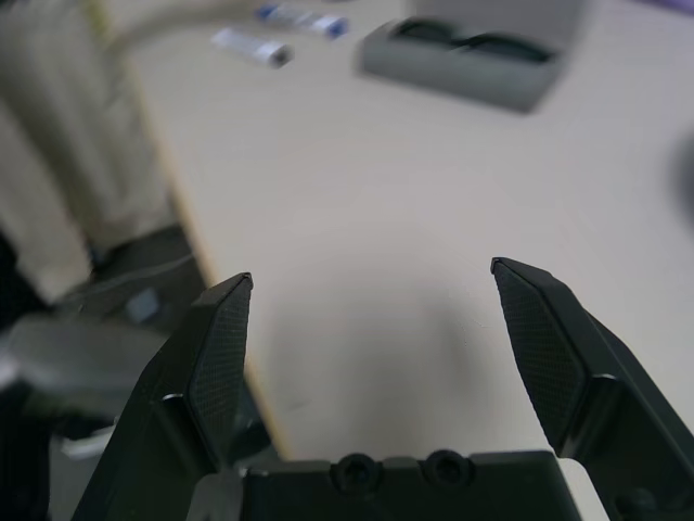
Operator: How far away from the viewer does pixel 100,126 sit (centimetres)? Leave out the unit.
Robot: 116.5
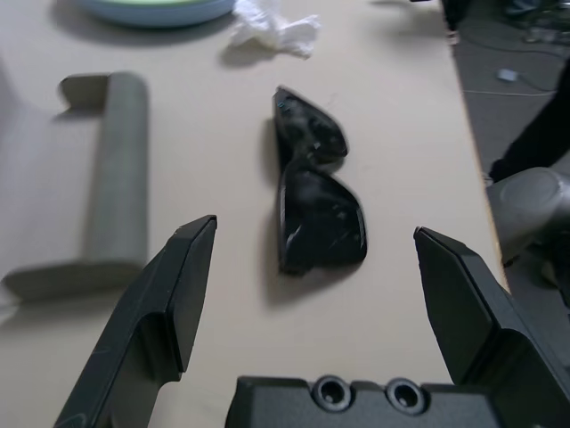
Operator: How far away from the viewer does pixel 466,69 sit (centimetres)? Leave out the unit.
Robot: 176.5
